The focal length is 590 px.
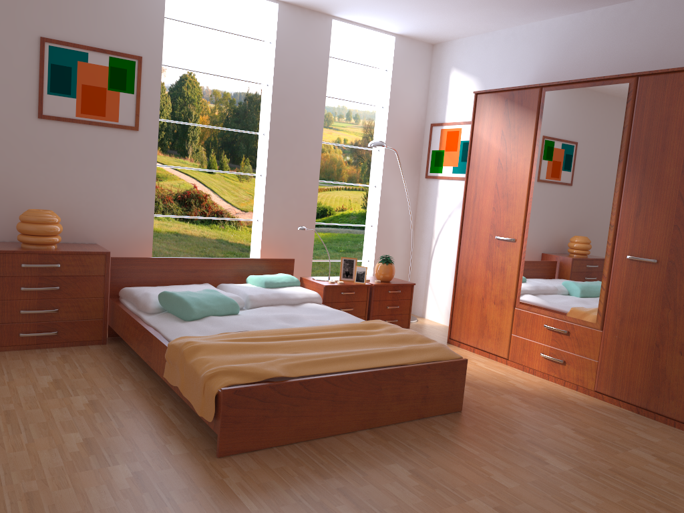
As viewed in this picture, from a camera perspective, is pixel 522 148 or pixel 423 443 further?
pixel 522 148

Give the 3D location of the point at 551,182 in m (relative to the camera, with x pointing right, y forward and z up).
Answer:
(1.41, 3.98, 0.50)

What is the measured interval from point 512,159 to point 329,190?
3326mm

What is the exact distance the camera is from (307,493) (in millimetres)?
2248

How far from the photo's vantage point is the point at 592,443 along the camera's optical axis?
298 centimetres

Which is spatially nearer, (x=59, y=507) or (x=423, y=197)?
(x=59, y=507)

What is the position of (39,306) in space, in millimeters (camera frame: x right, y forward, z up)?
(-1871, 3668, -308)

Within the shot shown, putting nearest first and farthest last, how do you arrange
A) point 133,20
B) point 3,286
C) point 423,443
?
point 423,443 → point 3,286 → point 133,20

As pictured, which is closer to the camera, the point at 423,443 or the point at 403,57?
the point at 423,443

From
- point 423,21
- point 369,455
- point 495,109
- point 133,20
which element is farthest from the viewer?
point 423,21

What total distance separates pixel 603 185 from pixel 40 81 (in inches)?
144

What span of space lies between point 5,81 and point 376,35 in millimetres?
3060

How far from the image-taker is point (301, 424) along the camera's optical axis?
2.68 meters

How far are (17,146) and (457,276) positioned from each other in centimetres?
326

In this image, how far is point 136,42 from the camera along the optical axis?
4.15 m

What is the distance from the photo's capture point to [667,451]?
2964 millimetres

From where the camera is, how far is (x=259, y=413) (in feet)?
8.35

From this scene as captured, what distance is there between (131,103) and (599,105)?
3.13 meters

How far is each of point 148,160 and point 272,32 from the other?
1.47 metres

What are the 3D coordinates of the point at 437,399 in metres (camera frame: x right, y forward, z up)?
(0.50, 3.14, -0.76)

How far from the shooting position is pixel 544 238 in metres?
4.02

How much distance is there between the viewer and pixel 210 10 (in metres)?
6.47

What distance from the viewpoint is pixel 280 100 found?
482 cm
